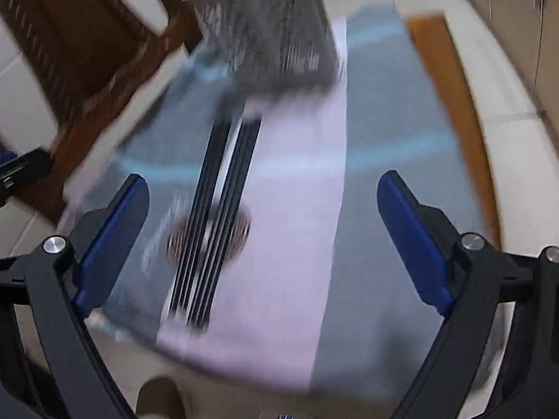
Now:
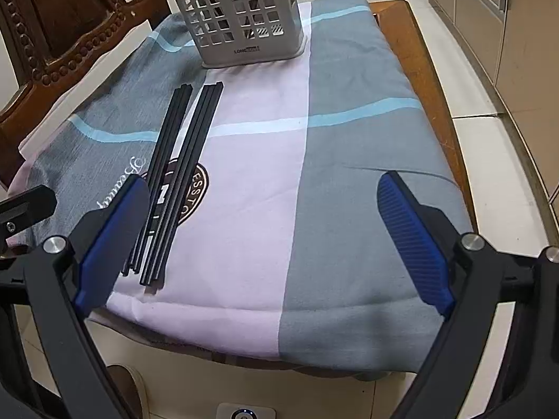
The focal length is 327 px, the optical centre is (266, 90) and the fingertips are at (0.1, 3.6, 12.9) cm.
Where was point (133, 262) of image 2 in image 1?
[180, 302]
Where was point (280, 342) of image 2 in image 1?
[314, 376]
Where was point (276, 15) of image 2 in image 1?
[310, 43]
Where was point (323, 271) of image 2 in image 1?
[359, 310]
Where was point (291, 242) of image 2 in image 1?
[328, 283]
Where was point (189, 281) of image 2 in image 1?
[232, 321]
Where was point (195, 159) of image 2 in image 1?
[237, 198]
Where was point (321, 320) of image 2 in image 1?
[355, 355]
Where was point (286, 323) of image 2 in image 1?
[321, 358]
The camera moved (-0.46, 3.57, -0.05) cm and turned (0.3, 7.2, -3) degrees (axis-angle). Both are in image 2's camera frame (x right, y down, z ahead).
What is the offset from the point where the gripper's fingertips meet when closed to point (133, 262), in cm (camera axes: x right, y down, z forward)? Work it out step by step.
In image 1: (180, 302)
Lens distortion: too large to triangulate
Depth by eye ≈ 19.8 cm
Right of the camera ≈ -9.6 cm
Down from the camera ≈ 12.5 cm
From the fingertips = (right, down, depth) - fingertips = (-9.6, 12.5, 19.8) - (0.1, 3.6, 12.9) = (-9.7, 8.9, 6.9) cm
Would closing now pinch that exact spot? no
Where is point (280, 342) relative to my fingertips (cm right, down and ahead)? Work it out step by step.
In image 1: (314, 376)
Lens distortion: too large to triangulate
Depth by eye ≈ 13.5 cm
Right of the camera ≈ 0.7 cm
Down from the camera ≈ 13.4 cm
From the fingertips = (right, down, depth) - fingertips = (0.7, 13.4, 13.5) - (0.1, 3.6, 12.9) = (0.6, 9.8, 0.6) cm
Would closing now pinch that exact spot? no
